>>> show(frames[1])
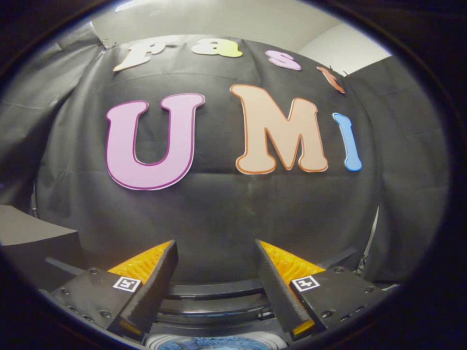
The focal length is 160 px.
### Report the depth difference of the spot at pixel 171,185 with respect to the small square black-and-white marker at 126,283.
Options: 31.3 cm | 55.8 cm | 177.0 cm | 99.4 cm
31.3 cm

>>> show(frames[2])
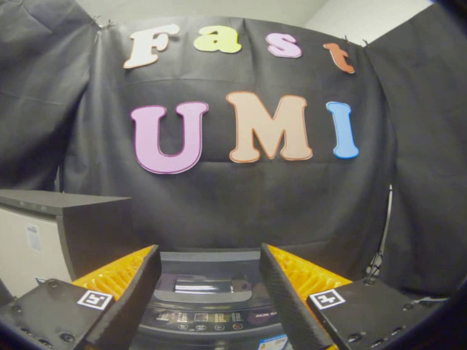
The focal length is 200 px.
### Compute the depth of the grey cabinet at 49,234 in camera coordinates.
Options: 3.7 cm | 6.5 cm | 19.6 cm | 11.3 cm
19.6 cm

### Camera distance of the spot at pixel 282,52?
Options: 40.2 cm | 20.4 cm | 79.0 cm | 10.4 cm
79.0 cm

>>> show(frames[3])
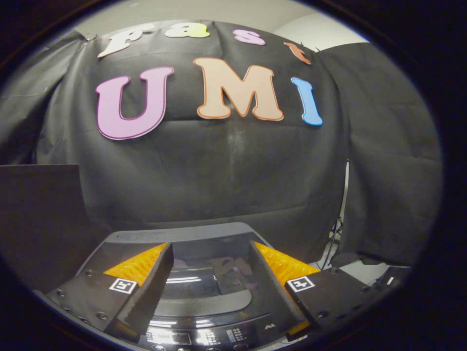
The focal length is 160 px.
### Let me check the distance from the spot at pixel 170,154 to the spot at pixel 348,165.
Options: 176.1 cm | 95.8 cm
95.8 cm

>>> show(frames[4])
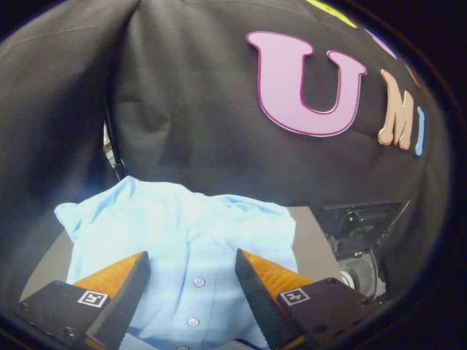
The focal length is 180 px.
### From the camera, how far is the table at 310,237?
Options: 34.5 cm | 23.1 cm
23.1 cm

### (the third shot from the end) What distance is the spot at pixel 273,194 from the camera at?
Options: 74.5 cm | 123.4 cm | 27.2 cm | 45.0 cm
74.5 cm

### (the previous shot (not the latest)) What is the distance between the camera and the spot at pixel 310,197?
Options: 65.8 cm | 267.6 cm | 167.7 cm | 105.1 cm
65.8 cm

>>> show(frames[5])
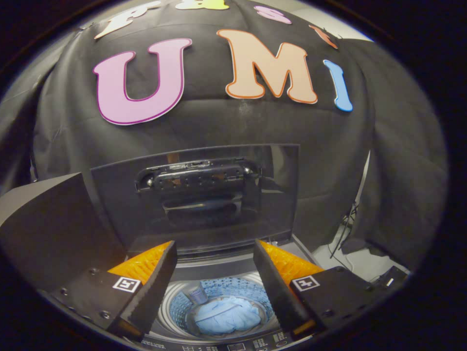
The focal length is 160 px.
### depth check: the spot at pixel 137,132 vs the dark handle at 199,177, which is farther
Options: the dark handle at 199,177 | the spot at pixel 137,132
the spot at pixel 137,132

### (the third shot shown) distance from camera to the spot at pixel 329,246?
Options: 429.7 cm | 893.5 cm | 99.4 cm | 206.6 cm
99.4 cm

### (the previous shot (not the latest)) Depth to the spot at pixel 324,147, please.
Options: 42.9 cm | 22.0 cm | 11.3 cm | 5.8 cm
42.9 cm

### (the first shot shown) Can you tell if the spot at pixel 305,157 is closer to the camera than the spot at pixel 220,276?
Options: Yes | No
No

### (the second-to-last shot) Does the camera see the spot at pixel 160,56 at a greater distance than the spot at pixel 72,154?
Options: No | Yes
Yes

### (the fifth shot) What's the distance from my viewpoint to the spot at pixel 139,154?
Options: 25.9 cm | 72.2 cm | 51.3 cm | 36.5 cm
36.5 cm

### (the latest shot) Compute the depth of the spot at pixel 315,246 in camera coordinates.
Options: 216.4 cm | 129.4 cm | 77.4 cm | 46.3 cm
77.4 cm

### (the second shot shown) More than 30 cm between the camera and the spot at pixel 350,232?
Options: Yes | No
Yes

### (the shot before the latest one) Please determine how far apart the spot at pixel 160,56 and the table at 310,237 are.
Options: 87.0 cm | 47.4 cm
47.4 cm

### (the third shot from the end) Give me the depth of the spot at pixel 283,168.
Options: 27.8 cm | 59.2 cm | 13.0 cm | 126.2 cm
59.2 cm

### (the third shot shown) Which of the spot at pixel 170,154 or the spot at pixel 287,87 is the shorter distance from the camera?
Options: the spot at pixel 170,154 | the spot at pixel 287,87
the spot at pixel 170,154

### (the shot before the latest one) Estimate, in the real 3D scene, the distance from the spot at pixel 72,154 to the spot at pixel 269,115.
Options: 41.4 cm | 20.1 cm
41.4 cm

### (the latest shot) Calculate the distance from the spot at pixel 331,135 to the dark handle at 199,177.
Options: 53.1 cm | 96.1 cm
53.1 cm

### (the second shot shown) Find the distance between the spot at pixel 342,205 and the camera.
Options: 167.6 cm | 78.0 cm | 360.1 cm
78.0 cm

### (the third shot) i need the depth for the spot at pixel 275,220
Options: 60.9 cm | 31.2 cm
60.9 cm

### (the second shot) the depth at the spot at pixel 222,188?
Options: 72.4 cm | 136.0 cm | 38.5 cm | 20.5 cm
72.4 cm

